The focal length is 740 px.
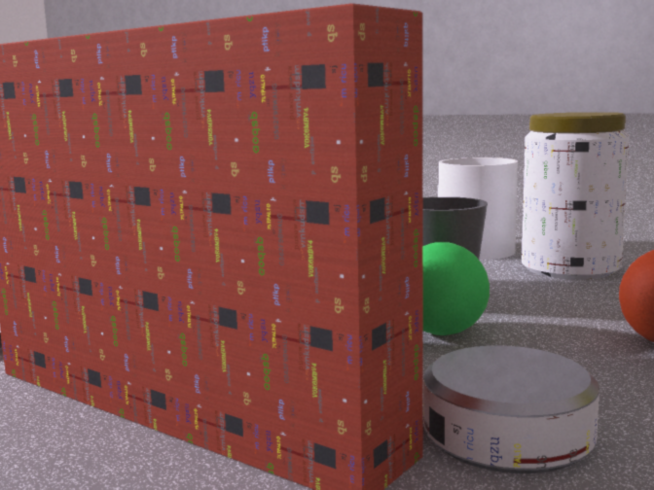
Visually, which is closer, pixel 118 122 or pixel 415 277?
pixel 415 277

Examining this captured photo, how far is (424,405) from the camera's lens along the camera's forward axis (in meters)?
0.382

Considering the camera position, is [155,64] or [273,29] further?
[155,64]

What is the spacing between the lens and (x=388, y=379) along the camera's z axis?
1.081 feet

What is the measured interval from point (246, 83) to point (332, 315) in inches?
4.14

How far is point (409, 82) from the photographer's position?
1.042ft

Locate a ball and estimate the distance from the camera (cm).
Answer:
[452,289], 50.6 cm

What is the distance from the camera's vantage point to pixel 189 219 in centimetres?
35.2

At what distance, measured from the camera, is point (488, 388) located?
360mm

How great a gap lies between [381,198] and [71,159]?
186 mm

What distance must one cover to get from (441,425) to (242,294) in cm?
11.7

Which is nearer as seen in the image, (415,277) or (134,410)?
(415,277)

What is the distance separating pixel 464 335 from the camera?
0.539m

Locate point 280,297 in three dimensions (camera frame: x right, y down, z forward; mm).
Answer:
(-20, 23, 327)

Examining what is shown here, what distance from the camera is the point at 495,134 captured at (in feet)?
8.136

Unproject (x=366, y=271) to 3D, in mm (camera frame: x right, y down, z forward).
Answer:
(16, 11, 305)

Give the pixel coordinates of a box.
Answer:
(218, 231)

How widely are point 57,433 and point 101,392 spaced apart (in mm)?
34

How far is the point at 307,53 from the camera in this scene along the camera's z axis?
0.967ft
